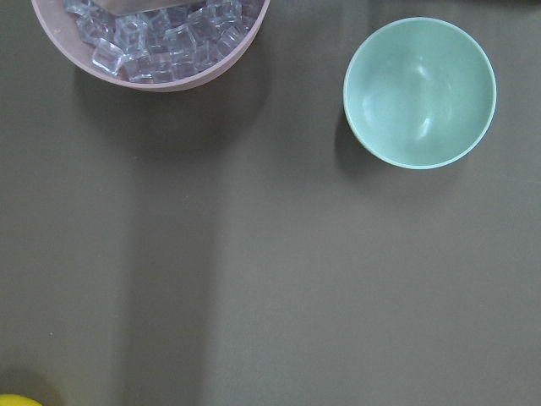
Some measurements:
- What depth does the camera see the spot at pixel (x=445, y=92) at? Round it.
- 39 cm
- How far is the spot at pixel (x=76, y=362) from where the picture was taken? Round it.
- 40 cm
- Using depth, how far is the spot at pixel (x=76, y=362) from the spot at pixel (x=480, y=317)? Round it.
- 42 cm
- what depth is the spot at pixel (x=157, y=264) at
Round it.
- 41 cm
